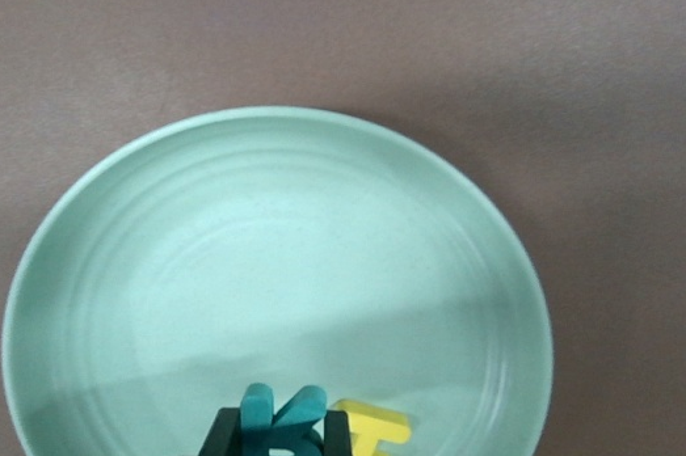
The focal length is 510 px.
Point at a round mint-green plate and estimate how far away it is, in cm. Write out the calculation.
Position in the image: (287, 249)
Edges: (11, 291), (546, 310)
Apparent size = sqrt((546 - 11)**2 + (310 - 291)**2) = 535 px
Real size ~ 18.4 cm
Distance = focal length * real size / apparent size = 510 * 18.4 / 535 = 17.5 cm
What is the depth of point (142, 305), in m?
0.201
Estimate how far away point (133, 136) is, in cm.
18.8
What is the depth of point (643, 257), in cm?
19.8
